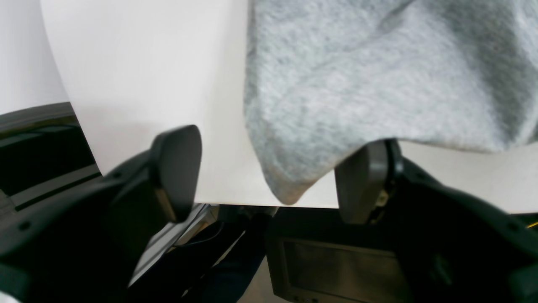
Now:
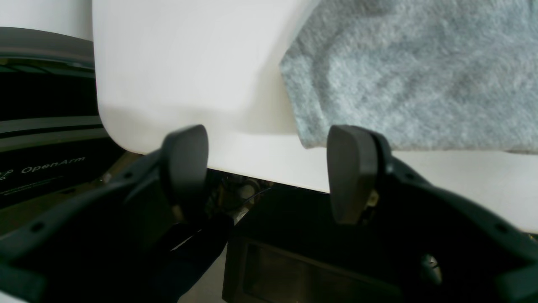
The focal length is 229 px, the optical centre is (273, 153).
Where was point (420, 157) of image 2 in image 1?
hidden
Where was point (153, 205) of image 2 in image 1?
on the gripper
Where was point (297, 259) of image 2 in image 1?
[333, 248]
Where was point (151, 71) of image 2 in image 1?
[127, 124]
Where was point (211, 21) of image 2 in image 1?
[158, 66]
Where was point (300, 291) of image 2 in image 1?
[344, 277]
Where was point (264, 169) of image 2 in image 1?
[247, 194]
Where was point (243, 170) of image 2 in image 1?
[229, 198]
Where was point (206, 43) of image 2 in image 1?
[160, 88]
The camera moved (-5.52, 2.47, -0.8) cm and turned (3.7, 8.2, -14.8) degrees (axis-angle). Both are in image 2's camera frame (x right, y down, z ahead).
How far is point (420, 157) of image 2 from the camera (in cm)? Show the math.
Match in image 1: hidden, so can't triangulate
Depth by eye ≈ 16.5 cm
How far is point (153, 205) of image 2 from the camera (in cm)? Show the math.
Match in image 1: it moves with the camera, so can't triangulate
Depth by eye ≈ 7.6 cm
